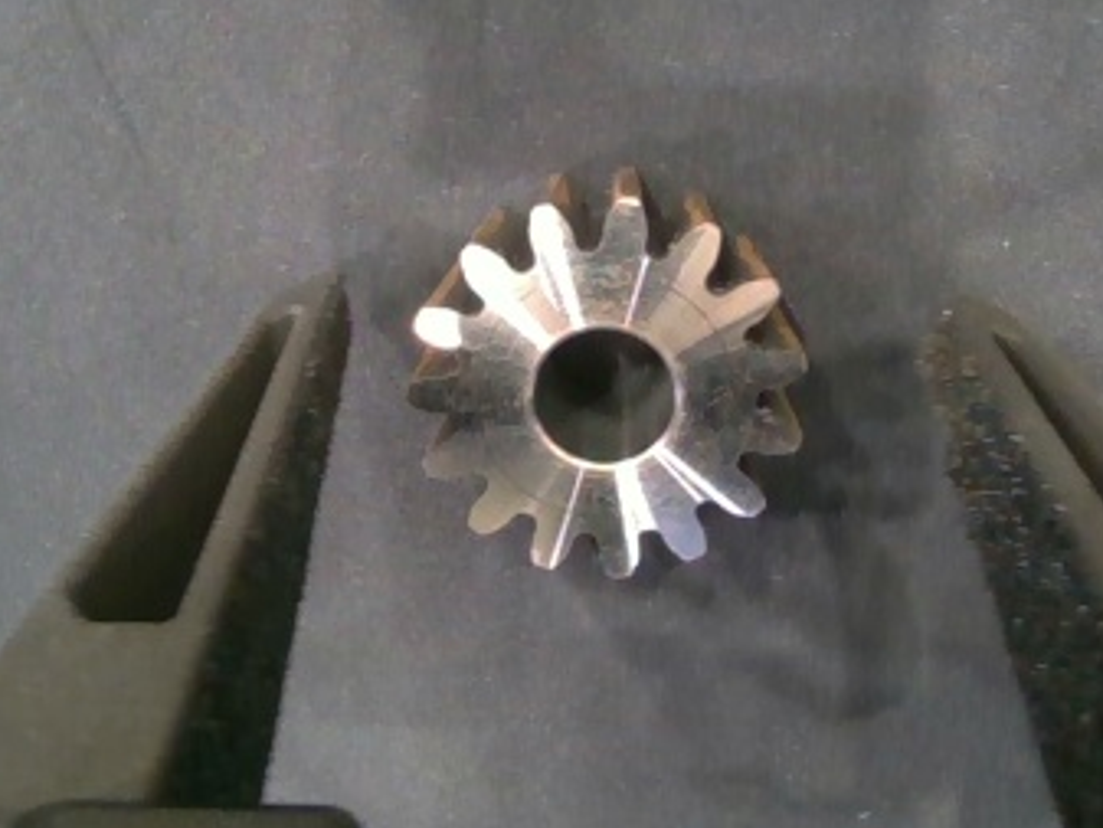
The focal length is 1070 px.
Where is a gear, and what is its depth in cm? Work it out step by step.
Location: (607, 368)
Opposite edges: (473, 477), (761, 261)
Size in the image = √((761 - 473)² + (477 - 261)²) = 360 px
Physical size ≈ 3.9 cm
Distance from the camera = focal length · physical size / size in the image = 1070 · 3.9 / 360 = 11.6 cm
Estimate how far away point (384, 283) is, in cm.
13.3
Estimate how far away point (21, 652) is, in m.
0.072
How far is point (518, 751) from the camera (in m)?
0.152
